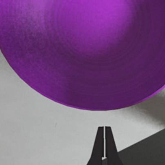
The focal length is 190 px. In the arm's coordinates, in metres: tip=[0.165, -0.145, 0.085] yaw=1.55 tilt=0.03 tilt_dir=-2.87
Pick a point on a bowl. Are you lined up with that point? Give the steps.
Bowl: pixel (96, 47)
Spot straight below the gripper: (104, 47)
Offset right in the picture ≈ -0.009 m
Offset up in the picture ≈ -0.001 m
Picture right, in the arm's axes = (cos(yaw), sin(yaw)) = (cos(1.55), sin(1.55)) = (0.021, 1.000)
Picture up, in the arm's axes = (-sin(yaw), cos(yaw)) = (-1.000, 0.021)
Move = offset right * picture right + offset up * picture up = -0.009 * (0.021, 1.000) + (-0.001) * (-1.000, 0.021) = (0.001, -0.009) m
Target = tip + move = (0.165, -0.145) + (0.001, -0.009) = (0.166, -0.154) m
Length of the move = sqrt(0.001^2 + (-0.009)^2) = 0.009 m
Lined up (within 0.02 m)? 0.009 < 0.02, so yes
